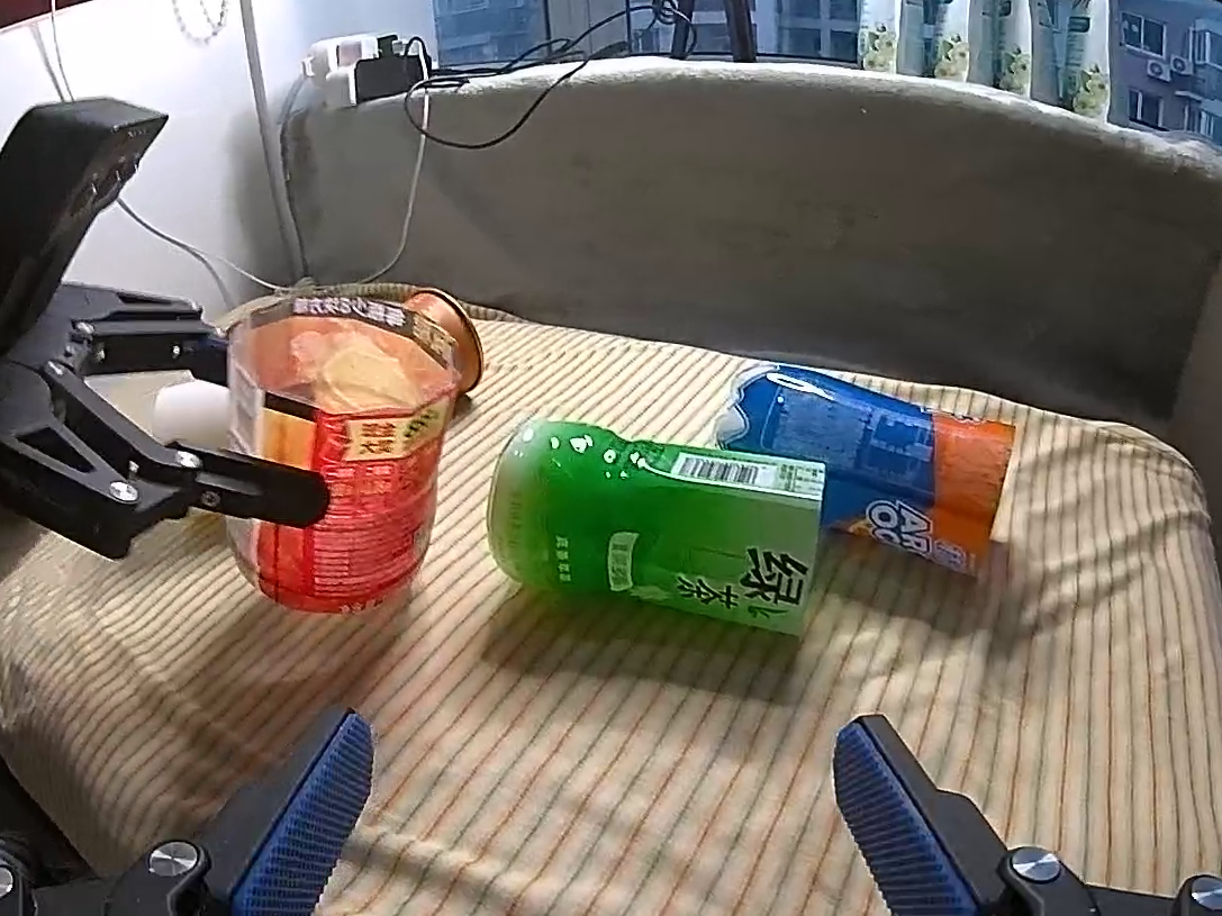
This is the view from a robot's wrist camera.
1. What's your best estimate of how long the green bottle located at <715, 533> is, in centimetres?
11.3cm
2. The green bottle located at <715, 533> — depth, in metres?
0.227m
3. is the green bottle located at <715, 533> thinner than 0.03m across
no
